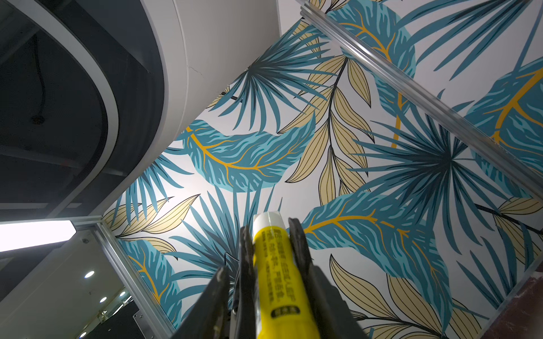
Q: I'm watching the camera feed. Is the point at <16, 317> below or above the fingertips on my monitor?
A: Below
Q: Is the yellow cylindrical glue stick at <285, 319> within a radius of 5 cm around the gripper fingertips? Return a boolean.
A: True
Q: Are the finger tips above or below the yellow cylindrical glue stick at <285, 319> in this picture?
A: Above
